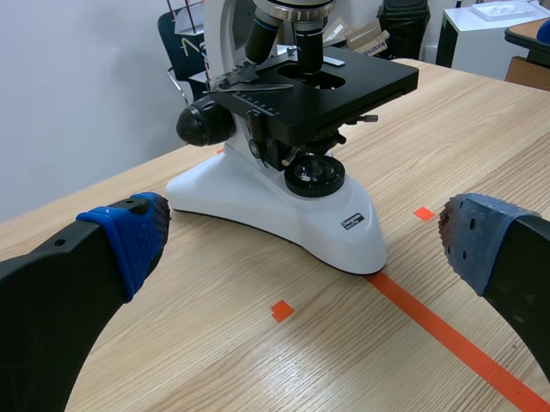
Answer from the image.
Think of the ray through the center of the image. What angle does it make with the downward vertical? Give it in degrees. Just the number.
50
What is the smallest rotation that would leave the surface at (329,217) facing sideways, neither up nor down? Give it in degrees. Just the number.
68
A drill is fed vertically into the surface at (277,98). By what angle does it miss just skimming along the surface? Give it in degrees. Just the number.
89
